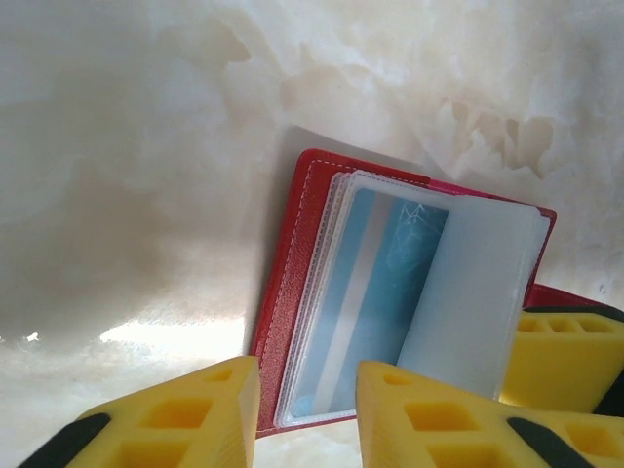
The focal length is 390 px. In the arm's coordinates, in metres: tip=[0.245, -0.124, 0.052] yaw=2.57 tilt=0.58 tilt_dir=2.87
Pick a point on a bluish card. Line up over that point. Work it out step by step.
Bluish card: at (370, 283)
Going straight down, the gripper lands at: (243, 310)
Gap right in the image ≈ 0.044 m
Gap up in the image ≈ 0.005 m
Image right, in the arm's axes = (cos(yaw), sin(yaw)) = (cos(2.57), sin(2.57)) = (-0.841, 0.541)
Image up, in the arm's axes = (-sin(yaw), cos(yaw)) = (-0.541, -0.841)
Move = gap right * image right + gap up * image up = 0.044 * (-0.841, 0.541) + 0.005 * (-0.541, -0.841) = (-0.040, 0.020) m
New position = tip + move = (0.245, -0.124) + (-0.040, 0.020) = (0.205, -0.104) m
Length of the move = sqrt((-0.040)^2 + 0.020^2) = 0.045 m
Lined up to begin with (within 0.02 m)? 0.045 >= 0.02, so no
